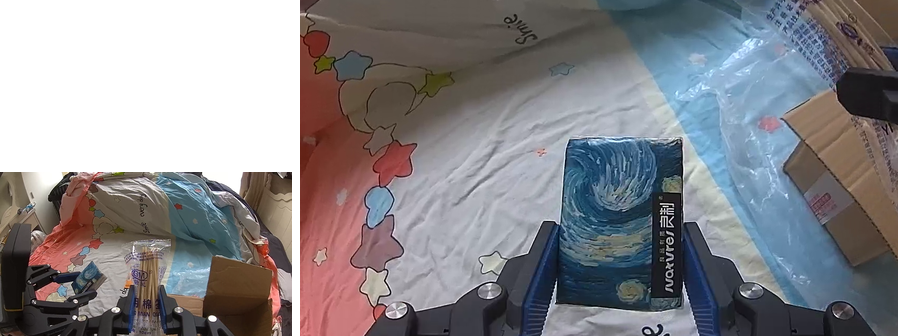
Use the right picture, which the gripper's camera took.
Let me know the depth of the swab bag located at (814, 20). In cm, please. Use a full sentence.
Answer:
Along the camera's viewing axis, the swab bag located at (814, 20) is 9.8cm out.
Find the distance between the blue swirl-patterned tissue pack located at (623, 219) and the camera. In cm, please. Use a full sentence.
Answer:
The blue swirl-patterned tissue pack located at (623, 219) sits 11.0cm from the camera.
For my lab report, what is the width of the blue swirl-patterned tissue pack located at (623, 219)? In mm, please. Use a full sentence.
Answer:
The blue swirl-patterned tissue pack located at (623, 219) is roughly 44mm across.
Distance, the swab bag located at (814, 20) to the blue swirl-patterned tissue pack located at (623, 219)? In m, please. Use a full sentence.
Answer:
distance from the swab bag located at (814, 20) to the blue swirl-patterned tissue pack located at (623, 219) is roughly 0.103m
